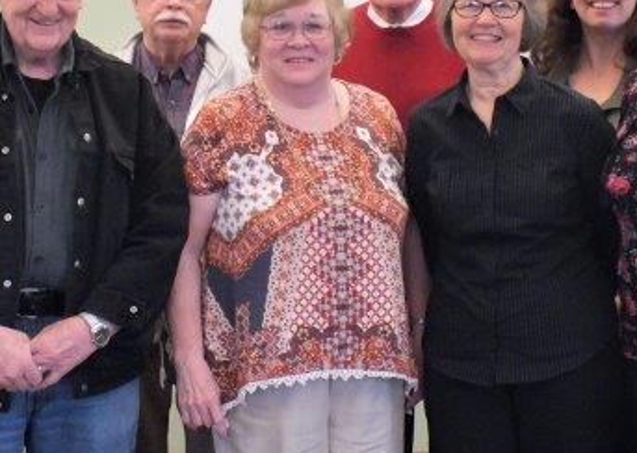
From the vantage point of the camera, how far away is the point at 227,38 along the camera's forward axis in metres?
4.10

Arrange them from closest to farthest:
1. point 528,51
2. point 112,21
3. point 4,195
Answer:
1. point 4,195
2. point 528,51
3. point 112,21

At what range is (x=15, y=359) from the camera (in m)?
1.74

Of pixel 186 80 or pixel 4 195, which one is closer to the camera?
pixel 4 195

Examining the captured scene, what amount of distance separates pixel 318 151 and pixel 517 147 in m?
0.35

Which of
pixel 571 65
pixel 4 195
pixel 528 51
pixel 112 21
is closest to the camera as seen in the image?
pixel 4 195

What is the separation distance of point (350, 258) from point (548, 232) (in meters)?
0.35

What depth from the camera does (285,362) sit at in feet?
6.44

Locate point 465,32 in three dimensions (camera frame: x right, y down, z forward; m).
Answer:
(0.27, -0.36, 2.04)

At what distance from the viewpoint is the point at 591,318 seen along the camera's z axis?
6.53ft

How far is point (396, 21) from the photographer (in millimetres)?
2648

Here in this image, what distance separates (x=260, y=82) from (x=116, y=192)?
1.27 feet

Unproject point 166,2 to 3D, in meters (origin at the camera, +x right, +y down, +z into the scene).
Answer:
(-0.36, -0.52, 2.57)

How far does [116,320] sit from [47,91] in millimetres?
399

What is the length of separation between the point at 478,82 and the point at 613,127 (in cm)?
30

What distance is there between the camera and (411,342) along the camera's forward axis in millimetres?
2112

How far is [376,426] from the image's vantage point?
2022 mm

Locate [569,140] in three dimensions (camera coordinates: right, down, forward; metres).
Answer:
(0.45, -0.16, 2.02)

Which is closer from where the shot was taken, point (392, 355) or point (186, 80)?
point (392, 355)

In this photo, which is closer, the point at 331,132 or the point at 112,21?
the point at 331,132

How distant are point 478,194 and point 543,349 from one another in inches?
11.4

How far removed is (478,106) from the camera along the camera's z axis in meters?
2.04

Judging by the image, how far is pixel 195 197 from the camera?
6.59ft
